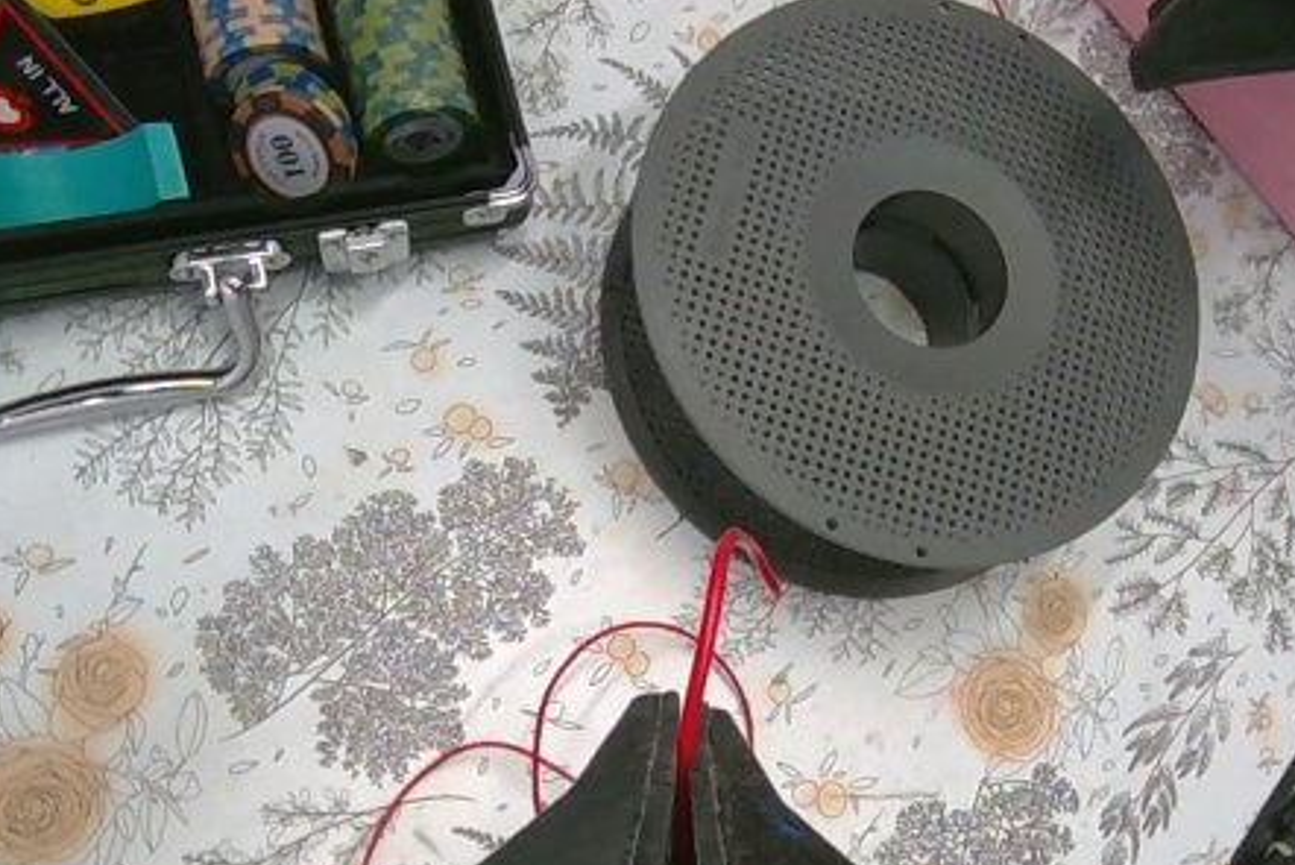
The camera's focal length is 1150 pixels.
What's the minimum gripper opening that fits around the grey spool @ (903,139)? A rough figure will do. 8 inches
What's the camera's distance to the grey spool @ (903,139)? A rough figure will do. 15 inches
